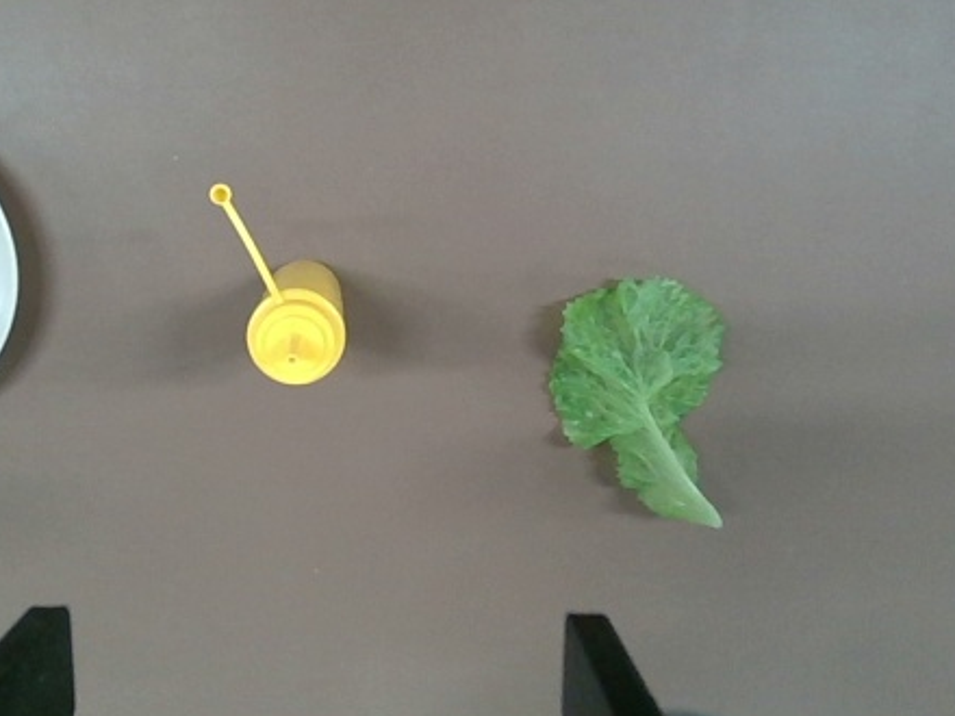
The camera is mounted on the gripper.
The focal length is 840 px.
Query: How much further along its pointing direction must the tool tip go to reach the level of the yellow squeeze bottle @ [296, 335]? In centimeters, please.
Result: approximately 23.7 cm
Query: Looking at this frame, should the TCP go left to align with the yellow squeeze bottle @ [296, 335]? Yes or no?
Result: yes
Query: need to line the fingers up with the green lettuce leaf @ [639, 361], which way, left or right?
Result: right
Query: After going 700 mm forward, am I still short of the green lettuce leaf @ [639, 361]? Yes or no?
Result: no
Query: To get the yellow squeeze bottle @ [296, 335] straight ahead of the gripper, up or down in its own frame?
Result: up
